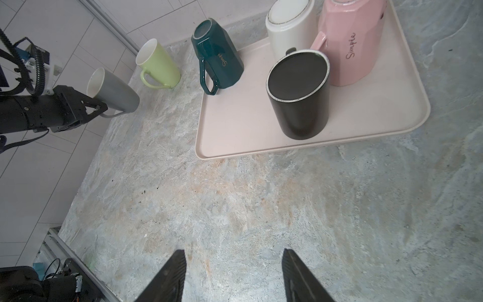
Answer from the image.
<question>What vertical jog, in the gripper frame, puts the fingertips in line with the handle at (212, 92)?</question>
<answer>3.9 centimetres up</answer>
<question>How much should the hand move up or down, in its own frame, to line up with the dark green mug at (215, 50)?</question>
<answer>12.0 centimetres up</answer>
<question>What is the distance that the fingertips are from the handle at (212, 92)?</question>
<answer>39.4 centimetres</answer>
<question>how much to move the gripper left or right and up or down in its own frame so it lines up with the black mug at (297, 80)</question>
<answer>8.3 centimetres right, 7.6 centimetres up</answer>
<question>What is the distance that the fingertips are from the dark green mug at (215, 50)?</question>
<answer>36.9 centimetres</answer>
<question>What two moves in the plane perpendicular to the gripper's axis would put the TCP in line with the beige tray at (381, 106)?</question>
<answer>22.4 centimetres right, 4.1 centimetres up</answer>
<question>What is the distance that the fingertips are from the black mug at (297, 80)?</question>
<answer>21.7 centimetres</answer>
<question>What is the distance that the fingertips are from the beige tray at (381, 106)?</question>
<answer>30.6 centimetres</answer>
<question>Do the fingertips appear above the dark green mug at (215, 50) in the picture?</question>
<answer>no</answer>
